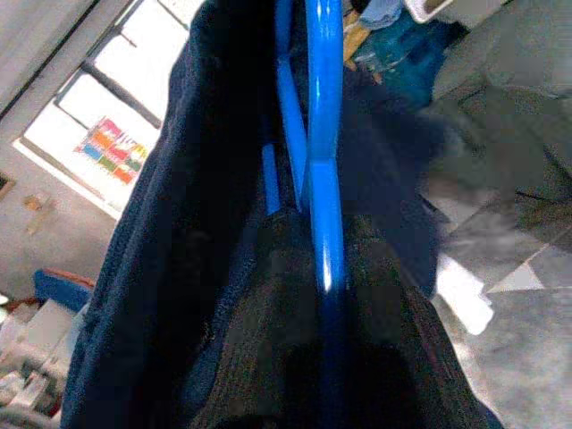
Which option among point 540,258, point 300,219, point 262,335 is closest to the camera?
point 262,335

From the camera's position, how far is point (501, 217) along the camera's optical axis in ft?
3.646

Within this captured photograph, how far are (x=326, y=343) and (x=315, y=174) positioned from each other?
36mm

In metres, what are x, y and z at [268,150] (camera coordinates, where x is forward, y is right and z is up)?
(0.136, -0.007, 0.023)

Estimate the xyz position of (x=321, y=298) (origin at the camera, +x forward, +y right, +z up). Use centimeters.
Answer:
(7.0, 0.7, -1.7)

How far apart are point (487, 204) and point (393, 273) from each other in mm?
1294

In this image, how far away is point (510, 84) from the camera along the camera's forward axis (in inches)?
27.88

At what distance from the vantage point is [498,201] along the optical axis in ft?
3.804

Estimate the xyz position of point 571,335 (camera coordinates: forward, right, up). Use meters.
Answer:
(0.795, 0.629, -0.275)

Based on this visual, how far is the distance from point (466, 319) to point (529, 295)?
168mm

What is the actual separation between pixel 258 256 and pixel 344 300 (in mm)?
19

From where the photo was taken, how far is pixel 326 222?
0.249ft

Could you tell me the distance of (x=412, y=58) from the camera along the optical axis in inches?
37.54

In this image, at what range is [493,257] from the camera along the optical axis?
3.426 ft

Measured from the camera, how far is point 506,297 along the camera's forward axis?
944 mm

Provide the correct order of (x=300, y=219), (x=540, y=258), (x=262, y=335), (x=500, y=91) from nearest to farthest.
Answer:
(x=262, y=335), (x=300, y=219), (x=500, y=91), (x=540, y=258)

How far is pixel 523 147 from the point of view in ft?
2.765

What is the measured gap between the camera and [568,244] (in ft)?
2.989

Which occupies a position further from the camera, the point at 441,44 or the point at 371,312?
the point at 441,44

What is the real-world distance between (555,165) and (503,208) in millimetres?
323

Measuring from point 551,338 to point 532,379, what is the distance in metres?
0.105

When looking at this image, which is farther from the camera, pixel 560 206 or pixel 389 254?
pixel 560 206

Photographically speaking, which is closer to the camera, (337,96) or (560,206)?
(337,96)
